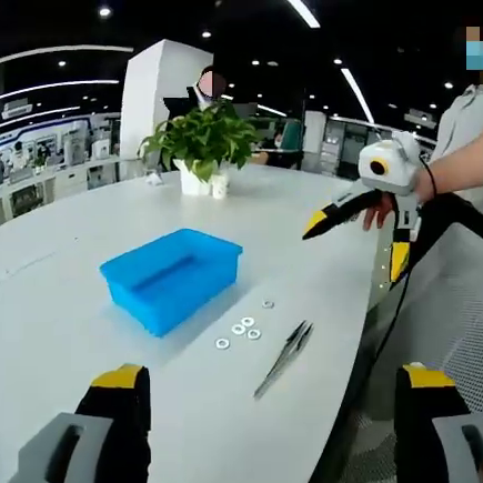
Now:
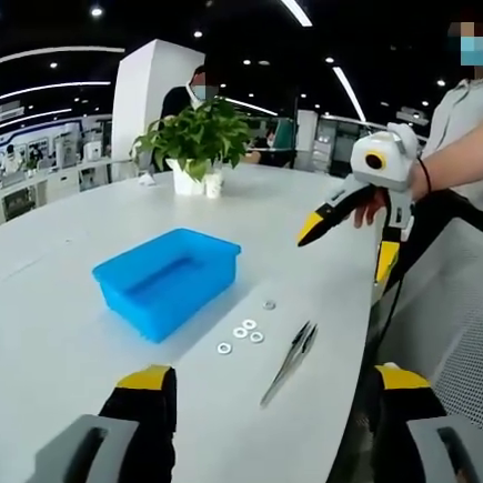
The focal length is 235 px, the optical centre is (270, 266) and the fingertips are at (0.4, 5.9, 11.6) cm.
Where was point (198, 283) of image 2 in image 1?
[200, 282]
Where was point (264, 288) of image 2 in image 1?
[264, 287]
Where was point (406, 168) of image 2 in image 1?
[409, 173]
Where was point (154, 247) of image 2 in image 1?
[159, 246]
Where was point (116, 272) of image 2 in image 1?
[121, 270]
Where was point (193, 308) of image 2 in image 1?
[195, 304]
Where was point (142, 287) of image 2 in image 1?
[147, 284]
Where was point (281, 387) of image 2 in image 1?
[274, 383]
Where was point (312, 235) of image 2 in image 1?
[314, 232]
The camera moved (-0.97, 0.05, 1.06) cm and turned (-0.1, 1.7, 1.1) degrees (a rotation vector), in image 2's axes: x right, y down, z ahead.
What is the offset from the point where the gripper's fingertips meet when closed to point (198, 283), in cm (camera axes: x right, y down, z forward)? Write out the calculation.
Match in image 1: (200, 282)
Lens distortion: small
Corrected for the turn = (200, 282) rotated by (0.1, -1.7, -1.1) degrees = (193, 283)
Shift in x = 193 - 198 = -5 px, too small to triangulate
Depth ~ 24.9 cm
Right of the camera ~ -7.9 cm
Down from the camera ~ 1.9 cm
From the fingertips = (right, down, depth) - fingertips = (-7.9, 1.9, 24.9) - (0.4, 5.9, 11.6) = (-8.3, -4.0, 13.3) cm
Between the fingers? no
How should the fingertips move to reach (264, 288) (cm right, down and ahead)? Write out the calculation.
Match in image 1: (264, 287)
Lens distortion: small
Corrected for the turn = (264, 287) rotated by (0.1, -1.7, -1.1) degrees = (257, 287)
Shift in x = 257 - 264 = -7 px, too small to triangulate
Depth ~ 32.4 cm
Right of the camera = (x - centre x) * depth / focal length = (264 - 270) * 32.4 / 235 = -0.8 cm
Down from the camera = (y - centre y) * depth / focal length = (288 - 266) * 32.4 / 235 = 3.0 cm
From the fingertips = (right, down, depth) - fingertips = (-0.8, 3.0, 32.4) - (0.4, 5.9, 11.6) = (-1.2, -2.9, 20.8) cm
Between the fingers? no
